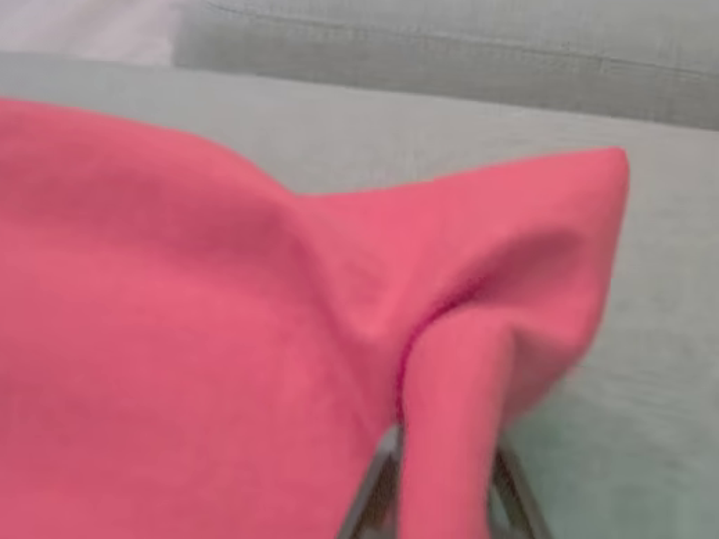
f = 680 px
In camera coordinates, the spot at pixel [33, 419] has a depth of 131 millimetres.
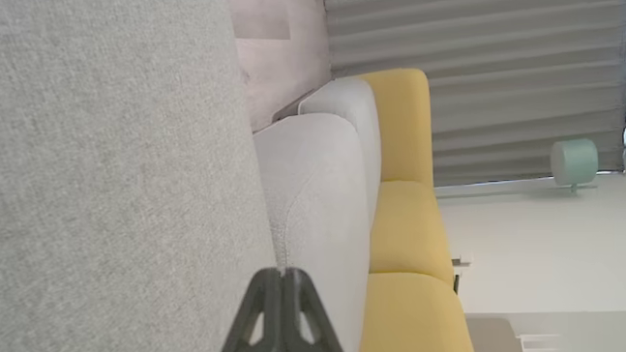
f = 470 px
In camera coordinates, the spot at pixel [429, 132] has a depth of 2917 millimetres.
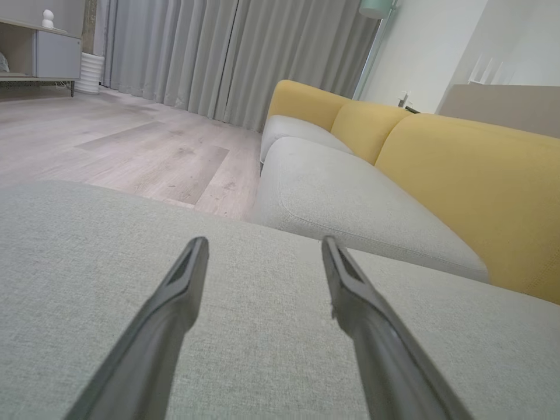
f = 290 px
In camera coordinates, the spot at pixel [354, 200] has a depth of 728 millimetres.
